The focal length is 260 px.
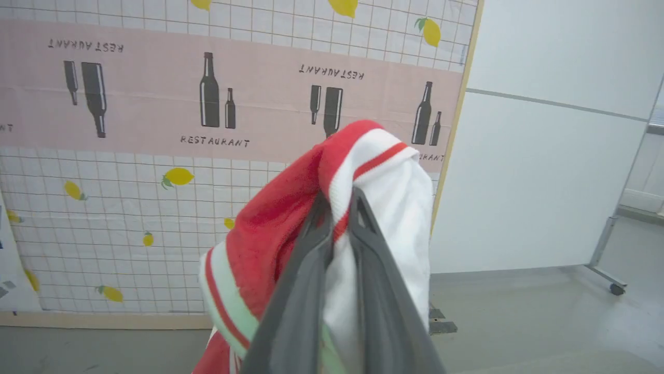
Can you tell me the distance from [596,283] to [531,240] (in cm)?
52.5

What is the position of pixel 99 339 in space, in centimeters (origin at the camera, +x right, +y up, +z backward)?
(-76.1, -53.5, -78.0)

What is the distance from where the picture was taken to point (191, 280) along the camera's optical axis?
2.611 ft

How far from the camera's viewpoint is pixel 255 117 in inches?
26.67

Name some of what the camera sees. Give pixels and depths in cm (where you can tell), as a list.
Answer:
- wood-framed panel (129, 208): 69.4 cm
- garment (270, 233)

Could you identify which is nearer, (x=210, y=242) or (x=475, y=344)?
(x=210, y=242)

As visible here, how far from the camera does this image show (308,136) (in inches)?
28.31

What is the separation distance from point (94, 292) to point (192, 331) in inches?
13.05

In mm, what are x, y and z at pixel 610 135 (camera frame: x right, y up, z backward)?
(1334, 195, -1139)

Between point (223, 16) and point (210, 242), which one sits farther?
point (210, 242)

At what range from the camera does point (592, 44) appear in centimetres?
99.4

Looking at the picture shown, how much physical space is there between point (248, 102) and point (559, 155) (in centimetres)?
134.5

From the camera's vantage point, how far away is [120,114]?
618 mm

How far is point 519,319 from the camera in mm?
1045

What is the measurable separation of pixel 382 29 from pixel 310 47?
0.646 ft

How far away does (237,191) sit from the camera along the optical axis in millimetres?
731

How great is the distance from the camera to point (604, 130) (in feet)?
3.683
